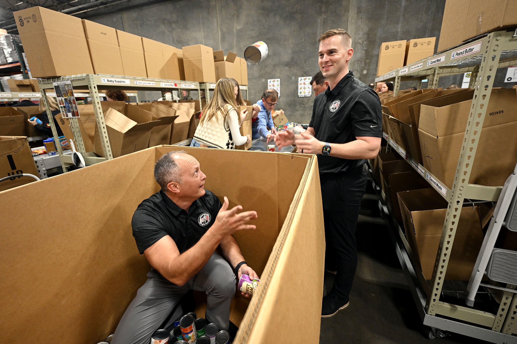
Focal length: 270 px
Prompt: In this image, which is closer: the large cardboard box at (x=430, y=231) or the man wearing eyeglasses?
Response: the large cardboard box

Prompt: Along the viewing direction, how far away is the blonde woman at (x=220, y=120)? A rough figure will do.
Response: roughly 9 ft

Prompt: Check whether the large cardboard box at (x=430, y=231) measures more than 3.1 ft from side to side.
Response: nope

